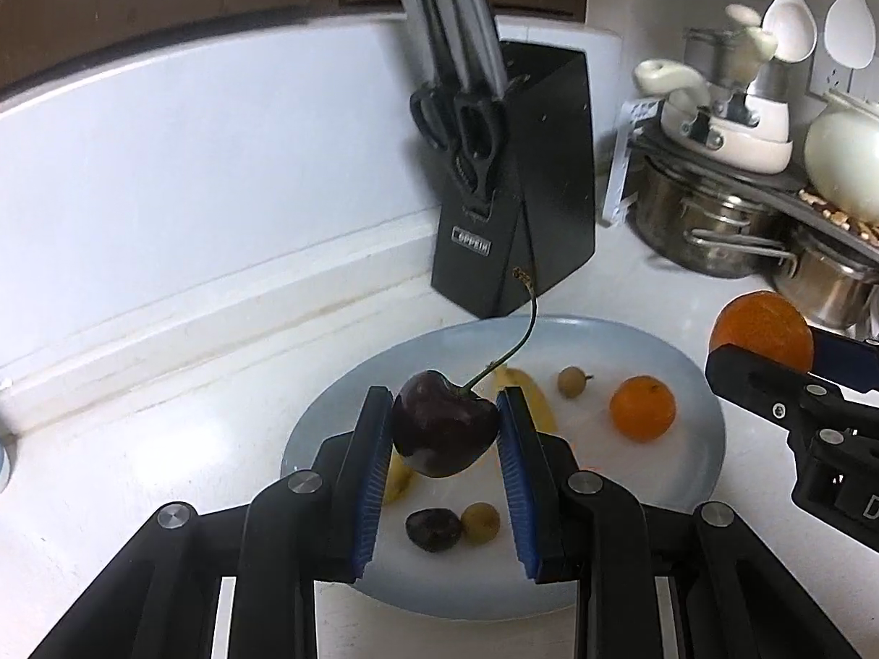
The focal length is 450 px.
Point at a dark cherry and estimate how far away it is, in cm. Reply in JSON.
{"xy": [443, 427], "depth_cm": 10.1}
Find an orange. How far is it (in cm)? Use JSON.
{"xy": [760, 322], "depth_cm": 12.9}
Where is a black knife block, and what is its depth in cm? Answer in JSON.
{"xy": [543, 162], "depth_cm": 32.9}
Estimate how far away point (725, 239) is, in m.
0.413
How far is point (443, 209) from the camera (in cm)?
39.4
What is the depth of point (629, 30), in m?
0.485
